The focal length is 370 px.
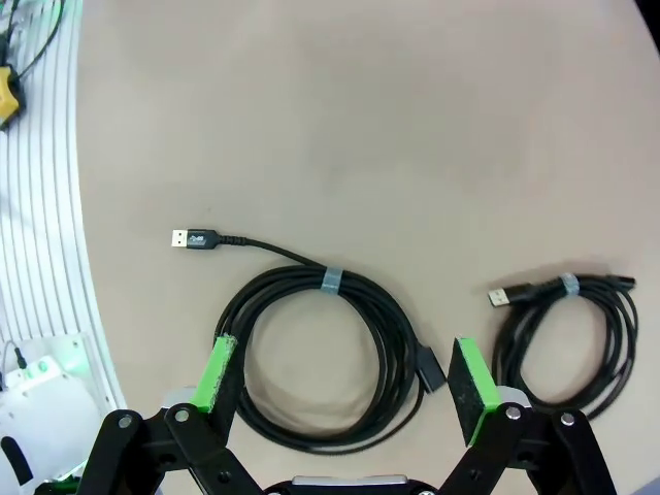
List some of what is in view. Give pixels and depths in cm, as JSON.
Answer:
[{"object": "white ribbed rail", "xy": [41, 259], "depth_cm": 43.0}]

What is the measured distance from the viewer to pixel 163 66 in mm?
265

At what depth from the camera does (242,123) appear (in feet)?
0.869

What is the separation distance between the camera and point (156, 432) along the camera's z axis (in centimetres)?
9.4

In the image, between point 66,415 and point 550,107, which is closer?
point 550,107

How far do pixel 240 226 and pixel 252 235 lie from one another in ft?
0.036

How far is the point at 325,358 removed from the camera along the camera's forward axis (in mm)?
269

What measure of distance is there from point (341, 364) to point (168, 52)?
0.294 metres

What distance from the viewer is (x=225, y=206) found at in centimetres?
26.8

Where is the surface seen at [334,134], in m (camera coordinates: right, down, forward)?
(0.002, -0.088, 0.263)

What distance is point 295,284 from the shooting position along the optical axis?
0.252 metres

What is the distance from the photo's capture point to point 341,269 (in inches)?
10.07

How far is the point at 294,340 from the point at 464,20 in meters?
0.294

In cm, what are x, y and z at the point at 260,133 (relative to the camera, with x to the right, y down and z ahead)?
(-5.4, -9.1, 26.5)

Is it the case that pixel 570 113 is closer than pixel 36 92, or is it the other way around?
pixel 570 113

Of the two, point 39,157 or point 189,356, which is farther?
point 39,157

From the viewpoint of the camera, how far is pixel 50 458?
317 millimetres

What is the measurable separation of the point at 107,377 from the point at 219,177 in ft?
1.186
